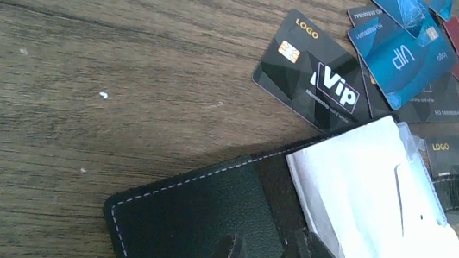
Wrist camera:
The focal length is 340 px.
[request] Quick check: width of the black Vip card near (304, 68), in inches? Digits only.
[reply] 2.7
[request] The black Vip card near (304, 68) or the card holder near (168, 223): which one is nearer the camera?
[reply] card holder
